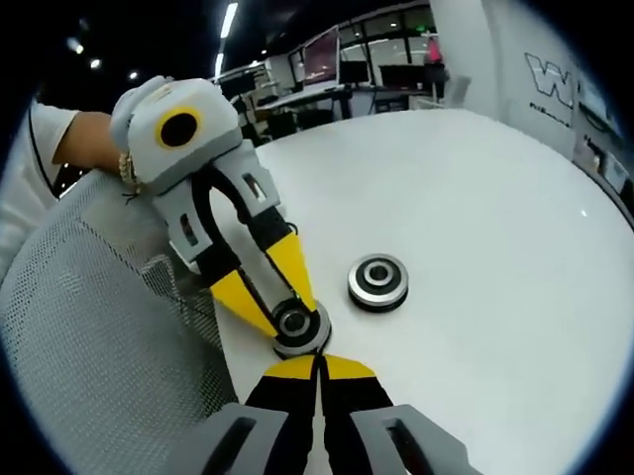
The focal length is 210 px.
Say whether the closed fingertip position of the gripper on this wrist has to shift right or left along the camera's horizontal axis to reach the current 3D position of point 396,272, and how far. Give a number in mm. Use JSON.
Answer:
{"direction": "right", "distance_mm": 48}

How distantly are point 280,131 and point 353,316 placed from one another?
353.6cm

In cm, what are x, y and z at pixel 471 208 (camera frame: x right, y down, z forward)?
(17.4, -4.8, 19.2)

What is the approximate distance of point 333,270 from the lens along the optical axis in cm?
17.1

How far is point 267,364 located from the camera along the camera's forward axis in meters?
0.125

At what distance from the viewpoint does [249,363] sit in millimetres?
127

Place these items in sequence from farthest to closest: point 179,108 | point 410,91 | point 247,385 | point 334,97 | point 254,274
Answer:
point 410,91, point 334,97, point 254,274, point 247,385, point 179,108

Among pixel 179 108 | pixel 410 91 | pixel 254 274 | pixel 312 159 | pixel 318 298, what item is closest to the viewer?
pixel 179 108

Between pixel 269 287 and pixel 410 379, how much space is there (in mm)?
128

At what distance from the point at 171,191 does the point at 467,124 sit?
2.463 ft

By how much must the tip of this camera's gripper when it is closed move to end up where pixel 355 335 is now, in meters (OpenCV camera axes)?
(0.019, -0.005, 0.005)

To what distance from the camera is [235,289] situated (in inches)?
4.36

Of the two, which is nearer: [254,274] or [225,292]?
[225,292]

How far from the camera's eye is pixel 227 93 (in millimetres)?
2340

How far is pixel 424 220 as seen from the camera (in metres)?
0.192

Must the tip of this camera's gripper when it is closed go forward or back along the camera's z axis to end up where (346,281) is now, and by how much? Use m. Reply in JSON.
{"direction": "forward", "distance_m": 0.036}

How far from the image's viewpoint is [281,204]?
25.5cm

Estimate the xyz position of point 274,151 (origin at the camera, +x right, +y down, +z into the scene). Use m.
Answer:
(-0.100, -0.219, 0.423)

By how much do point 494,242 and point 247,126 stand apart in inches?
146.35

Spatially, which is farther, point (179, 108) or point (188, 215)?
point (188, 215)

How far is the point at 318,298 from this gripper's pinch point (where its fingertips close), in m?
0.039

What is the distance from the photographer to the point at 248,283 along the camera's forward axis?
122 millimetres

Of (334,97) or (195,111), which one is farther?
(334,97)

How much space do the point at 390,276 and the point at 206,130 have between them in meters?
0.150

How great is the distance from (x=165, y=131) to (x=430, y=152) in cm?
37.4

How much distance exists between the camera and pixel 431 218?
0.630 ft

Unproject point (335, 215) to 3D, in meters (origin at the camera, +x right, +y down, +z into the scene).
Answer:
(0.016, -0.037, 0.220)
